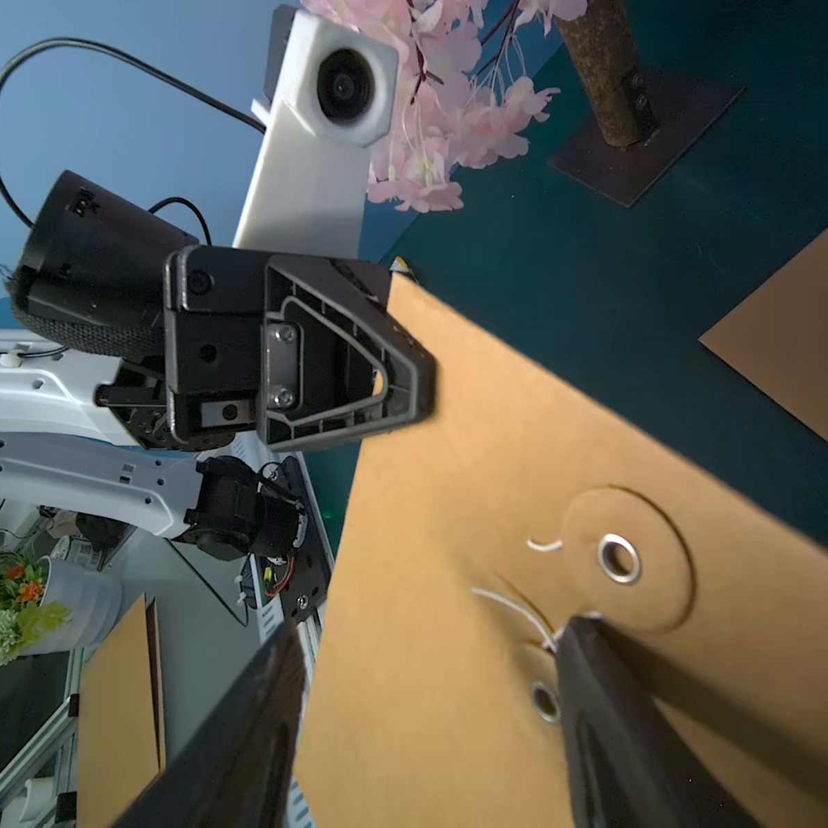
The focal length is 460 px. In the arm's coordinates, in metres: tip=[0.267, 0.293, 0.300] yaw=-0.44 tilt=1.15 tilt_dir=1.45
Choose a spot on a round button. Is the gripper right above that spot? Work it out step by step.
Round button: pixel (619, 558)
Going straight down, the gripper lands at: (488, 663)
Offset right in the image ~ 0.039 m
Offset up in the image ~ 0.014 m
Image right, in the arm's axes = (cos(yaw), sin(yaw)) = (cos(-0.44), sin(-0.44)) = (0.905, -0.426)
Image up, in the arm's axes = (-sin(yaw), cos(yaw)) = (0.426, 0.905)
Move = offset right * image right + offset up * image up = 0.039 * (0.905, -0.426) + 0.014 * (0.426, 0.905) = (0.041, -0.004) m
Goal = tip + move = (0.267, 0.293) + (0.041, -0.004) = (0.308, 0.289) m
Length of the move = sqrt(0.041**2 + (-0.004)**2) = 0.041 m
Lined up (within 0.02 m)? 0.041 >= 0.02, so no
